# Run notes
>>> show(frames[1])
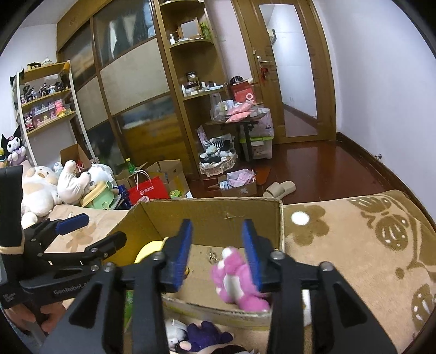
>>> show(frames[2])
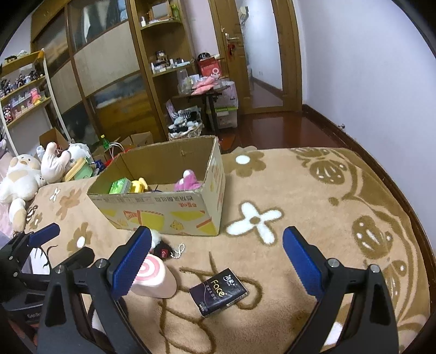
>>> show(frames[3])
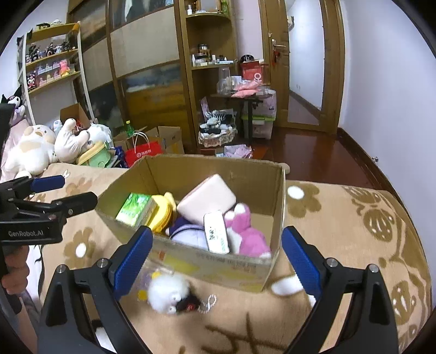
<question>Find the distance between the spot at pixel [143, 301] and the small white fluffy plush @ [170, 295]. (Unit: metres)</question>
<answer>0.070m or so.</answer>
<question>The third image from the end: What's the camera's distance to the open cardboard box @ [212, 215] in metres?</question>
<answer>Looks like 0.247m.</answer>
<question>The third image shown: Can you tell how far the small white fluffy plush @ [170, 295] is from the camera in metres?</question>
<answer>I'd estimate 0.156m.</answer>
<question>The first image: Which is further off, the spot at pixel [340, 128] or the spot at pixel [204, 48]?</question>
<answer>That would be the spot at pixel [340, 128].</answer>
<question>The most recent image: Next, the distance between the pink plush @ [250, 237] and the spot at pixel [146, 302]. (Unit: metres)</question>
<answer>Best guess: 0.176m.</answer>
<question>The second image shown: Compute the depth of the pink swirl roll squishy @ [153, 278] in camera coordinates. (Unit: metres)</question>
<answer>0.176m.</answer>
